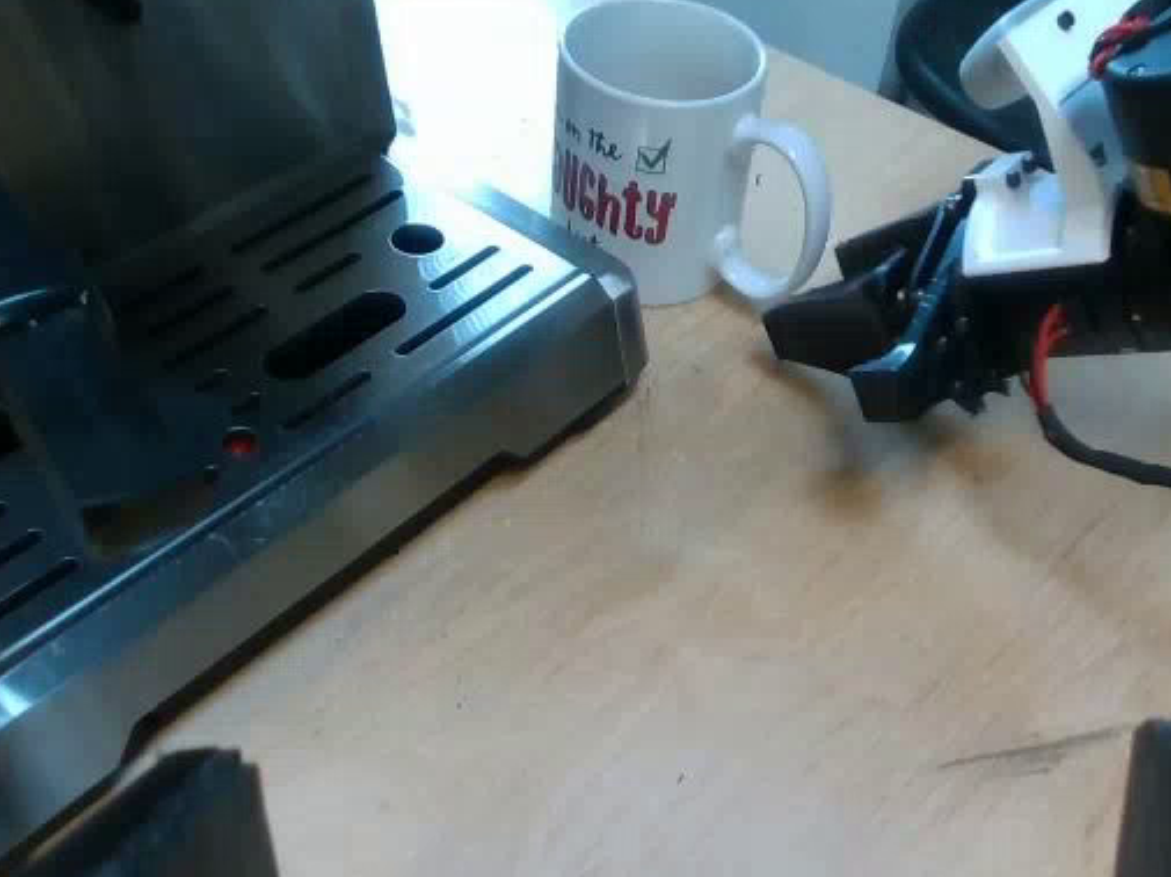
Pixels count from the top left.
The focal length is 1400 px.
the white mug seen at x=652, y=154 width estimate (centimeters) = 10.2
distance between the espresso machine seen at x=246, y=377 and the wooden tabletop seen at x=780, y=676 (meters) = 0.193
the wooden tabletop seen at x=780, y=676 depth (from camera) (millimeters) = 451
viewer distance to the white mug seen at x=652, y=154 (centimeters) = 52.0
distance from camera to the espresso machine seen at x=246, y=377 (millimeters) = 440
